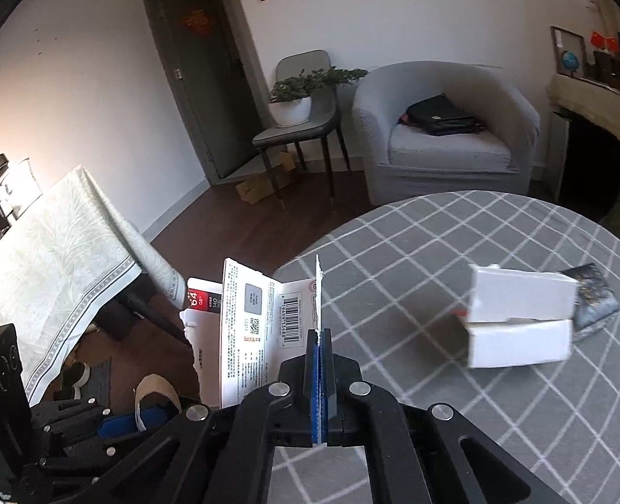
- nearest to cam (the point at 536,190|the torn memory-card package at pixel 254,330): torn memory-card package at pixel 254,330
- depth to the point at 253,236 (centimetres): 136.0
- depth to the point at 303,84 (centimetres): 105.4
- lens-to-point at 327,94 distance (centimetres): 125.9
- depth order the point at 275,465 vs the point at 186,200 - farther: point at 186,200
